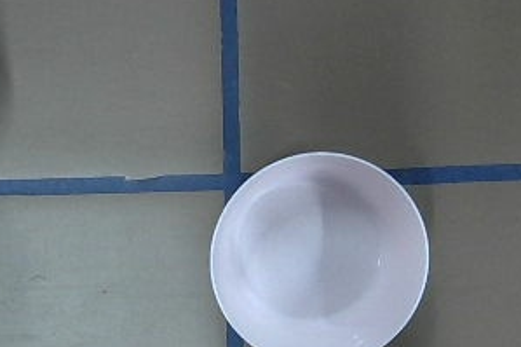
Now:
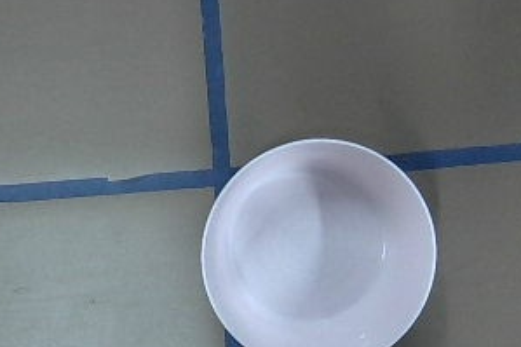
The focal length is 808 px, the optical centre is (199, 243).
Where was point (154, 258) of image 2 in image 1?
[164, 254]
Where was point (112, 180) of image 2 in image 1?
[129, 179]
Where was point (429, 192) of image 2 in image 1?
[425, 206]
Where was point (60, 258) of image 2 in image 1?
[75, 250]
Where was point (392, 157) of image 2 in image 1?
[392, 172]
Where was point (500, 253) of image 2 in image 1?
[489, 266]
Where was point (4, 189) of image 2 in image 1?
[26, 182]
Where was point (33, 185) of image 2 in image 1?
[54, 180]
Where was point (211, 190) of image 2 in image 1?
[221, 194]
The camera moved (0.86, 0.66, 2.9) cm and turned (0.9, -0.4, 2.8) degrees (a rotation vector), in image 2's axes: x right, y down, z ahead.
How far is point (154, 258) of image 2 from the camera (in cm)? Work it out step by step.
In image 1: (164, 254)
Lens distortion: small
Corrected for the turn = (164, 254) rotated by (-0.9, 0.4, -2.8) degrees = (171, 268)
Disparity in x = 171 - 154 = 17 px
Pixels from centre = 171 - 199 = -28 px
Depth = (focal length * move right - pixels from centre * move ahead) / disparity = (808 * 0.86 - (-28) * 2.9) / 17 = (694.88 - (-81.2)) / 17 = 776.08 / 17 = 45.7 cm
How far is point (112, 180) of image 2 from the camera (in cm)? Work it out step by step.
In image 1: (129, 179)
Lens distortion: small
Corrected for the turn = (129, 179) rotated by (-0.9, 0.4, -2.8) degrees = (132, 195)
Disparity in x = 132 - 112 = 20 px
Pixels from centre = 132 - 199 = -67 px
Depth = (focal length * move right - pixels from centre * move ahead) / disparity = (808 * 0.86 - (-67) * 2.9) / 20 = (694.88 - (-194.3)) / 20 = 889.18 / 20 = 44.5 cm
